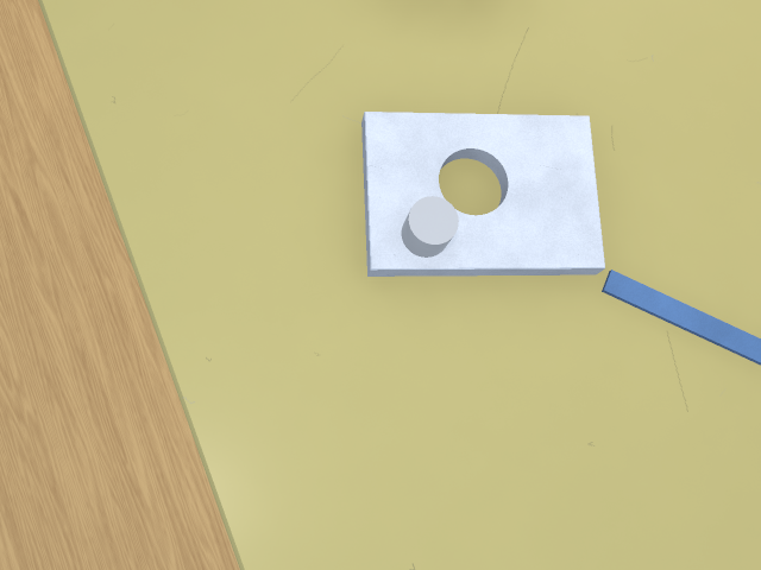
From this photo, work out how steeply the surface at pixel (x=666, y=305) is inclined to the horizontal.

Approximately 0°.

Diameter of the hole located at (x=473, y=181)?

Approximately 35 millimeters.

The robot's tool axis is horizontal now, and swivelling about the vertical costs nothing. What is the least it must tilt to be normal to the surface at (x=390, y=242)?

Approximately 90°.

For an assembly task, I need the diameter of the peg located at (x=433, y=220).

Approximately 23 millimeters.

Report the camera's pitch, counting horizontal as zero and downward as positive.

Approximately 74°.

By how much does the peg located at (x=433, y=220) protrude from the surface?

Approximately 22 millimeters.

